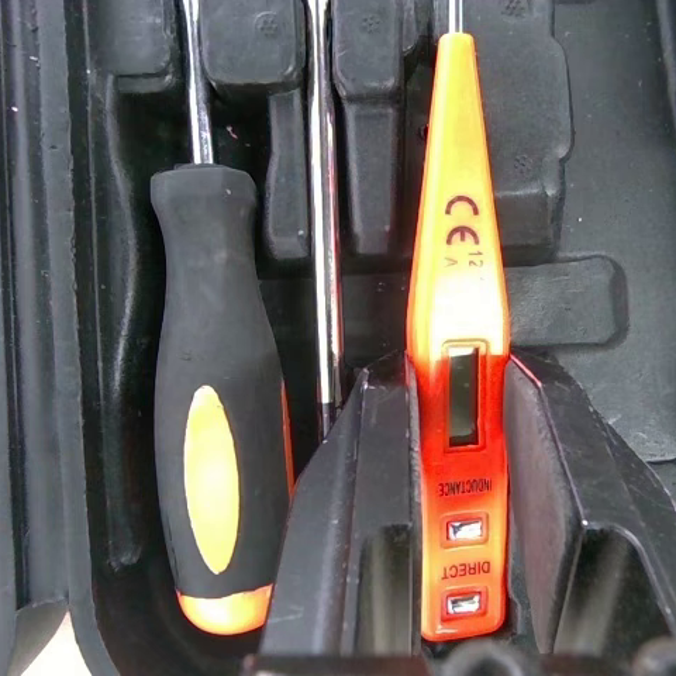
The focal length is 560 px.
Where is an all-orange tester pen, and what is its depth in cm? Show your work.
Pixel: (451, 324)
Edges: (406, 333), (509, 333)
Size in pixels = 509 − 406 = 103 px
Physical size ≈ 1.7 cm
Depth = focal length × physical size ÷ size in pixels = 560 × 1.7 ÷ 103 = 9.2 cm
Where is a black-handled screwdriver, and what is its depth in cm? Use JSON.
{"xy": [223, 466], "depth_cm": 9.2}
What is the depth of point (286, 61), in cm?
9.8
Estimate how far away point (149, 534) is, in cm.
9.8
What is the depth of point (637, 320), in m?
0.12
